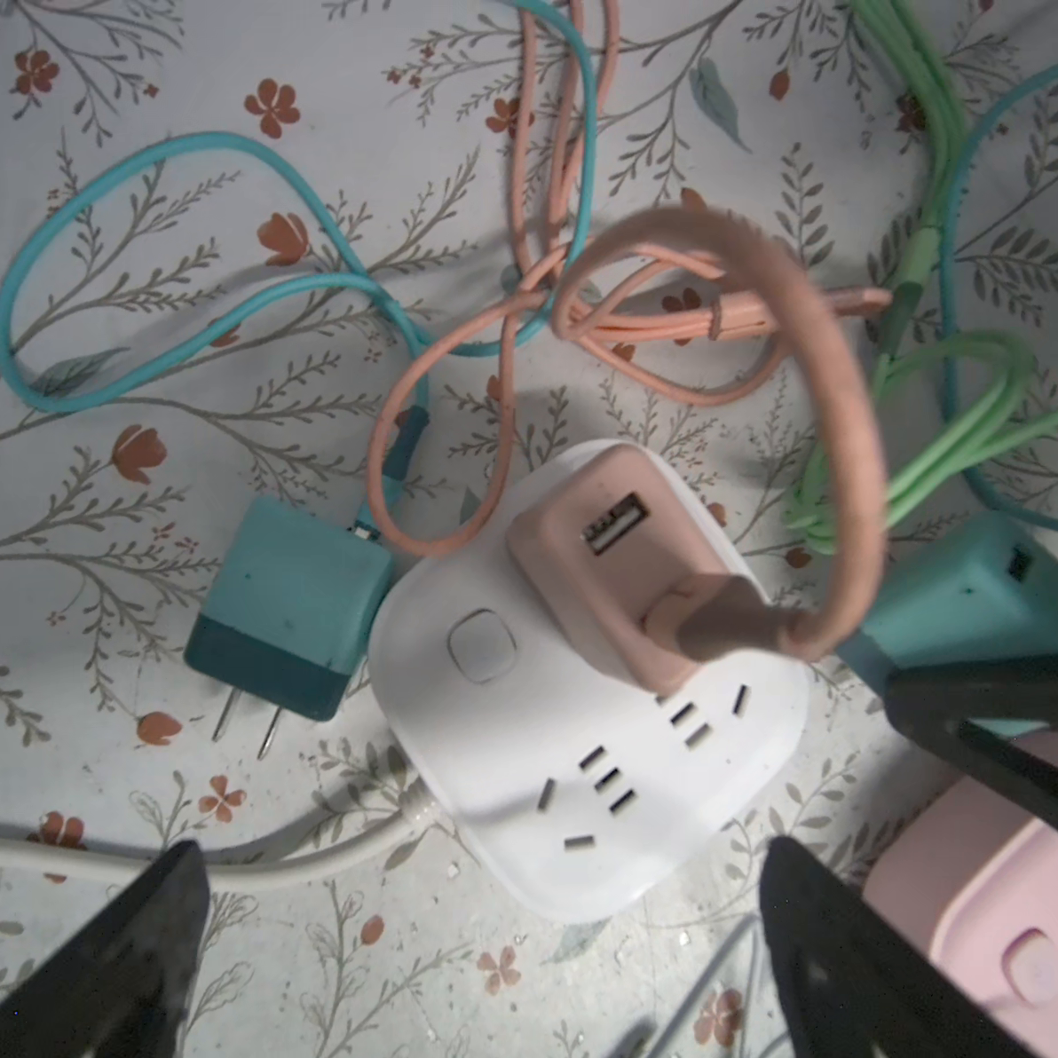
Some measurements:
### In image terms, which way, right or left, should the gripper shift to go from the square teal USB plug near (x=300, y=586) over to the white plastic power strip near (x=584, y=778)?
right

### If a laser dot intended for the white plastic power strip near (x=584, y=778) fell on the square teal USB plug near (x=300, y=586), would the dot be off to the left or right of where it should be?
left

### Cropping slivers off the image's lower edge, which object is lost sooner, the white plastic power strip near (x=584, y=778) or the square teal USB plug near (x=300, y=586)?
the white plastic power strip

